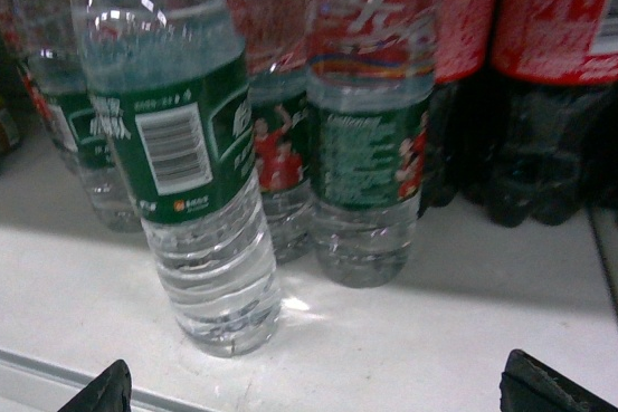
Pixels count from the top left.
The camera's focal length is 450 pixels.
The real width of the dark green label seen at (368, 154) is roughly 2 inches.
